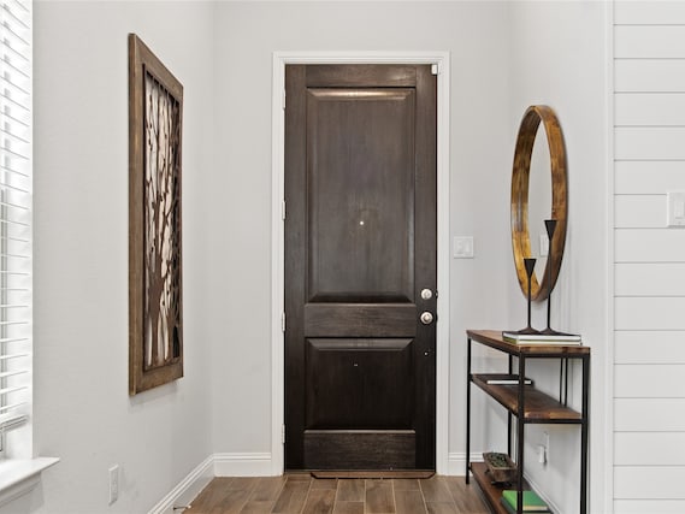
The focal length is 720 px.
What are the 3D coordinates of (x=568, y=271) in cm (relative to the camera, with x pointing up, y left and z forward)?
(-6, -88, 281)

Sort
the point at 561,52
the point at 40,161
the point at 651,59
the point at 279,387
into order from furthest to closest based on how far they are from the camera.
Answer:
the point at 279,387
the point at 561,52
the point at 651,59
the point at 40,161

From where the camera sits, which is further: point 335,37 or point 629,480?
point 335,37

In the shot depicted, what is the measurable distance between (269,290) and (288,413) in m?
0.68

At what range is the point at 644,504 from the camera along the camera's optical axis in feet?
7.90

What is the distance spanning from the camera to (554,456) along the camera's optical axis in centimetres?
297

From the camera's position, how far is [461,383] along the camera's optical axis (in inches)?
154

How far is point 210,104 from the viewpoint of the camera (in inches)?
154

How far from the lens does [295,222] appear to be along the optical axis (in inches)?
156

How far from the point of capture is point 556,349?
101 inches

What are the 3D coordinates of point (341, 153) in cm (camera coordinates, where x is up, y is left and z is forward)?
(57, 1, 399)

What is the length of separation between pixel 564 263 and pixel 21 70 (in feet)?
6.70

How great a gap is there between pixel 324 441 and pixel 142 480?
133 centimetres

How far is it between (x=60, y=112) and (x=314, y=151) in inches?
78.7

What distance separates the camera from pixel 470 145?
395 cm

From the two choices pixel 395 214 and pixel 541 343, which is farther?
pixel 395 214

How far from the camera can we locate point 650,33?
239cm

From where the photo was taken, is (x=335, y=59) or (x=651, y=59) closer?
(x=651, y=59)

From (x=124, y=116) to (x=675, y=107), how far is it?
192 centimetres

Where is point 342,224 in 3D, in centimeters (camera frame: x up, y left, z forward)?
(18, 0, 397)

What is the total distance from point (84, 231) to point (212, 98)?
1.85 metres

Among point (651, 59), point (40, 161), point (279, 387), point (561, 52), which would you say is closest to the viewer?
point (40, 161)

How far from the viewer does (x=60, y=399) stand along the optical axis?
2.10 meters
